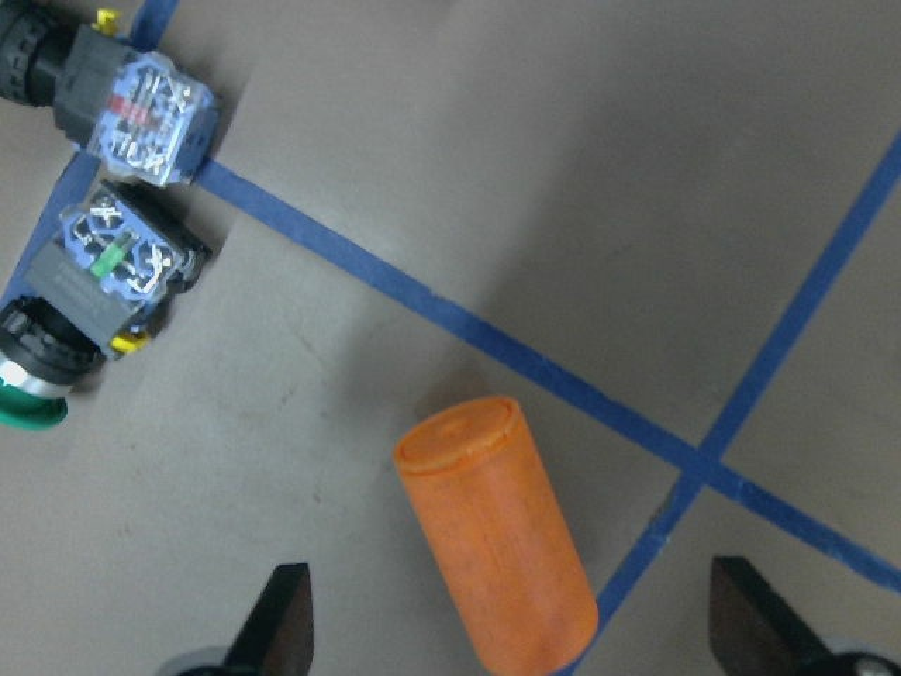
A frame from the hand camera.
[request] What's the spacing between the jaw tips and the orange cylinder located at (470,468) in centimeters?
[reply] 4.5 cm
